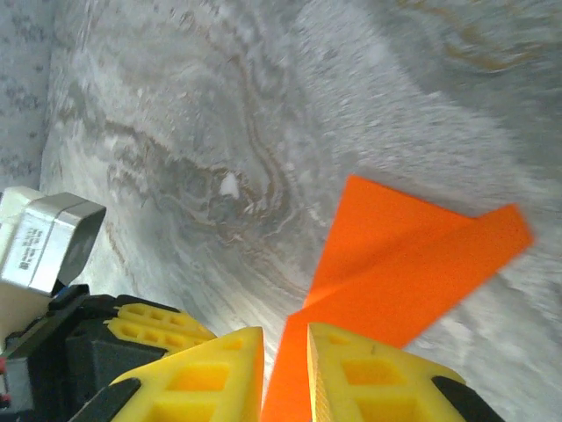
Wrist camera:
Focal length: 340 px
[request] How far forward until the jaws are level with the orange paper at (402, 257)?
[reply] 0.062 metres
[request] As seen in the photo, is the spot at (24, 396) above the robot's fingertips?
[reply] No
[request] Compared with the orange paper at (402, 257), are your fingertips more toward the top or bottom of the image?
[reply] Bottom
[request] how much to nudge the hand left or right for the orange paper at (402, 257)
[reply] Right by 0.054 metres
